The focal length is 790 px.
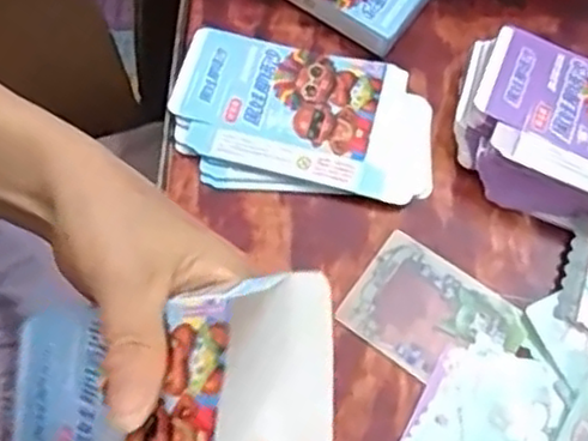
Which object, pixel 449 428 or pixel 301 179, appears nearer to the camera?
pixel 449 428

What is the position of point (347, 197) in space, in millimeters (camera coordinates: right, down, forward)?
(31, -14, 456)

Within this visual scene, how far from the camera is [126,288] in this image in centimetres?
30.0

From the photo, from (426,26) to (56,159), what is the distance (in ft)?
0.89

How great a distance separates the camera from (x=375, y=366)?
42.0 cm

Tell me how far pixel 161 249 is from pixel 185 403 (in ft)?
0.20

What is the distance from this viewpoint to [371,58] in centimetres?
48.6

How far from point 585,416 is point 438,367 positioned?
0.07 m

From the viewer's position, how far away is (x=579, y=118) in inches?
17.27

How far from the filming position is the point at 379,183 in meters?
0.45

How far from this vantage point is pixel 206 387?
28.2 centimetres

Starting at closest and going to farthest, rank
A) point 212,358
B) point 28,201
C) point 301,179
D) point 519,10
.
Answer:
point 212,358 → point 28,201 → point 301,179 → point 519,10

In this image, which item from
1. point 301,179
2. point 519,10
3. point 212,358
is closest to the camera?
point 212,358

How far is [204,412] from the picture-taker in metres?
0.28

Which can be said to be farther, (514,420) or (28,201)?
(514,420)

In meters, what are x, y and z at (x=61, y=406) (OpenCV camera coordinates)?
(-0.094, 0.075, 0.327)

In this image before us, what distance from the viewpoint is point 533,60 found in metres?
0.45

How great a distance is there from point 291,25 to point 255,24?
0.075ft

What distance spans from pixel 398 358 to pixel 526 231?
0.11 meters

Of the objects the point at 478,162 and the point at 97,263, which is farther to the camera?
the point at 478,162

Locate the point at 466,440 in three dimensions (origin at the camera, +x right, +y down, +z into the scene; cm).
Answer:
(8.5, 10.8, 40.8)

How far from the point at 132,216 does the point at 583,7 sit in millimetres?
346

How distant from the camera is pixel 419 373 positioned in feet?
1.37
